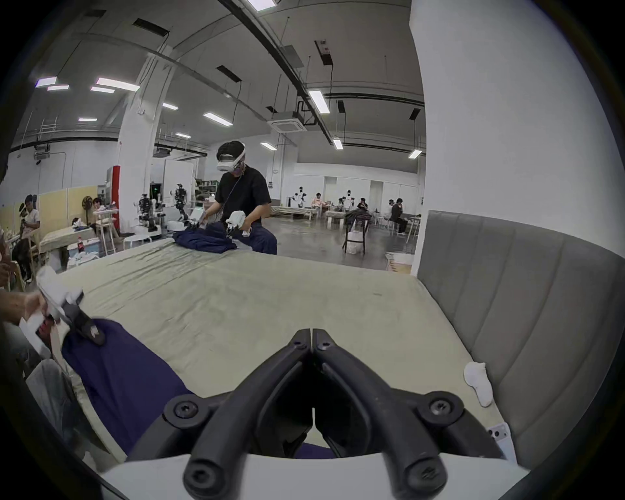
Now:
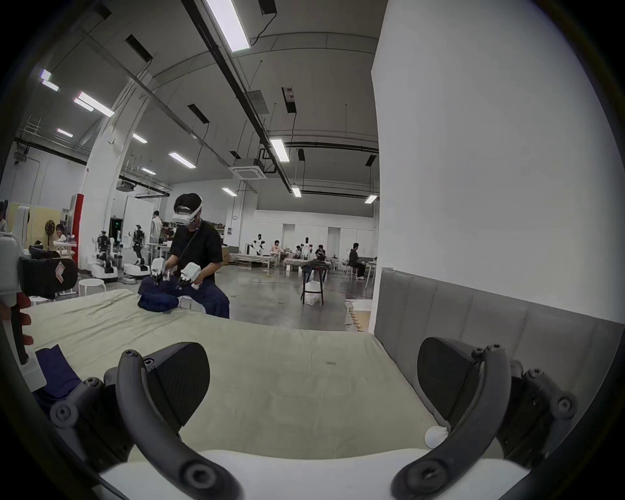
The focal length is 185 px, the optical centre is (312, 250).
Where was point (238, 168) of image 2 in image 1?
[277, 121]
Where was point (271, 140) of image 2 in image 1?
[310, 91]
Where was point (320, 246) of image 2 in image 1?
[362, 199]
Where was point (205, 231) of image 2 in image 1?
[250, 175]
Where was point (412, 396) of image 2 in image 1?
[452, 334]
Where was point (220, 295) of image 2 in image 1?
[268, 235]
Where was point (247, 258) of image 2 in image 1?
[288, 211]
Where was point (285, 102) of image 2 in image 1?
[320, 54]
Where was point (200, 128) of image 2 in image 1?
[233, 87]
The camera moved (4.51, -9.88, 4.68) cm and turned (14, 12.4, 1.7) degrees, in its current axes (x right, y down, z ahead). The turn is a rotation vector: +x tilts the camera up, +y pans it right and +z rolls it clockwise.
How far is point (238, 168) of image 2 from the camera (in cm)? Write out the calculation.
In image 1: (277, 121)
Lens distortion: too large to triangulate
Estimated depth ~ 517.4 cm
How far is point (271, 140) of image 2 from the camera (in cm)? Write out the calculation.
In image 1: (310, 91)
Lens distortion: too large to triangulate
Estimated depth ~ 382.4 cm
